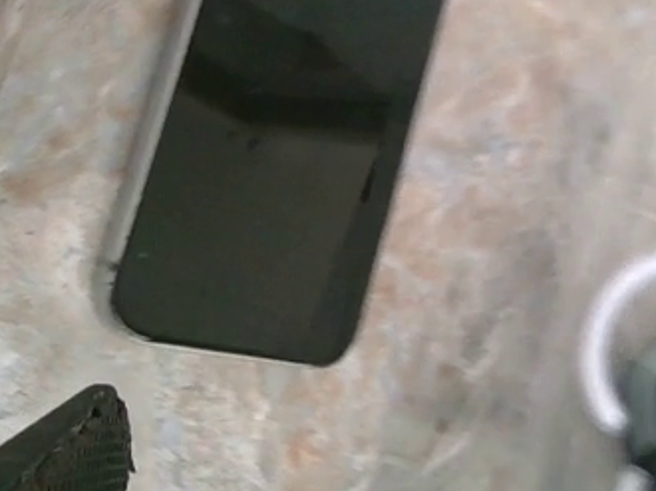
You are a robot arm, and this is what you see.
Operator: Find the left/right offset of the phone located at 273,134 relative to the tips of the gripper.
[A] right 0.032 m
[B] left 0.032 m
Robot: [B]
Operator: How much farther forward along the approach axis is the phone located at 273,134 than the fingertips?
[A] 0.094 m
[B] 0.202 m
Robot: [A]
